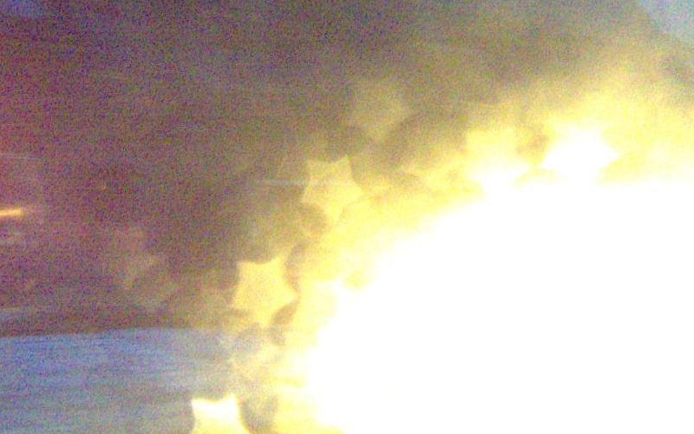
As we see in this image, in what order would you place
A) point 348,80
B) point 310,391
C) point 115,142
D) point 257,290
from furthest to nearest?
point 348,80, point 257,290, point 115,142, point 310,391

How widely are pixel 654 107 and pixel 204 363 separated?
1869 cm

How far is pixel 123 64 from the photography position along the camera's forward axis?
13.6 meters

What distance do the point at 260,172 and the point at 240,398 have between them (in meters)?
7.85

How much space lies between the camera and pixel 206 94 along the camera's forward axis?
1463 cm

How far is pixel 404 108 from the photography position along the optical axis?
18.1m

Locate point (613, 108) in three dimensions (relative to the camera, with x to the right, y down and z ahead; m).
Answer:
(6.66, -2.64, 23.46)

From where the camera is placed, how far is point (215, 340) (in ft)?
37.1

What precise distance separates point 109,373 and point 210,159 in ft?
21.2

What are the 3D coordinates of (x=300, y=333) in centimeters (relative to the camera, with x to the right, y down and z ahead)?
(-69, 161, 1221)

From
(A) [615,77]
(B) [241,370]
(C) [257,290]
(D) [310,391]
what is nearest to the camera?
(D) [310,391]

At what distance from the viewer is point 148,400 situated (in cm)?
761

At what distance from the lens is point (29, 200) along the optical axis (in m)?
12.4

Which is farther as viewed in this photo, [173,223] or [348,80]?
[348,80]

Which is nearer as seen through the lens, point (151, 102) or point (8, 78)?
point (8, 78)

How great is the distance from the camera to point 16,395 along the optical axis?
742 cm

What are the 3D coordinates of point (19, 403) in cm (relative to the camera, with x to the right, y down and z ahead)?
(-289, 157, 714)

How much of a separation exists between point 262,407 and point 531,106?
14.9 m

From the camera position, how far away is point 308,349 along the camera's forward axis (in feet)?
36.0

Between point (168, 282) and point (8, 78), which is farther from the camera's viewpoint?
point (168, 282)

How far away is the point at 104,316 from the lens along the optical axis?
1289cm

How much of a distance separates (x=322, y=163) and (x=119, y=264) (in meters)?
4.65

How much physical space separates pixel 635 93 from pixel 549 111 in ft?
12.3
